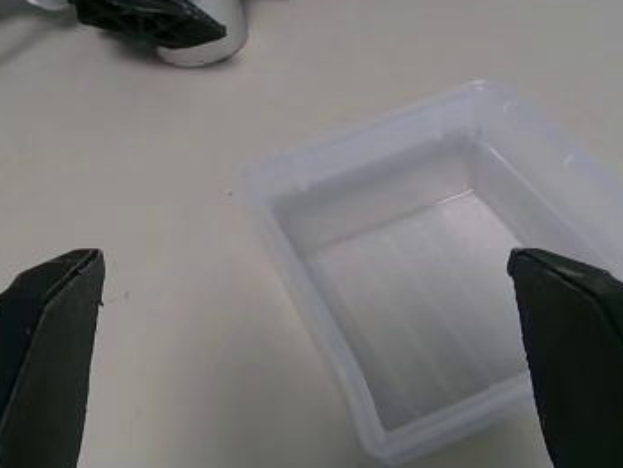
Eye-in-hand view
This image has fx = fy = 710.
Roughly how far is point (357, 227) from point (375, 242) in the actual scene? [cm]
0.9cm
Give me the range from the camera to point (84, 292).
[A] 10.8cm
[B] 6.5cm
[A] 10.8cm
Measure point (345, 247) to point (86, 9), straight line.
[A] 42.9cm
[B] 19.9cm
[B] 19.9cm
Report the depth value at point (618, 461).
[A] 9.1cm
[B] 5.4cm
[A] 9.1cm
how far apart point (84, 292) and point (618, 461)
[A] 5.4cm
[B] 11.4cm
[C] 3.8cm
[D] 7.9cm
[D] 7.9cm
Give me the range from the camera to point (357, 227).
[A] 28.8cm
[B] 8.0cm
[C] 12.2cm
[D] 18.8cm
[A] 28.8cm
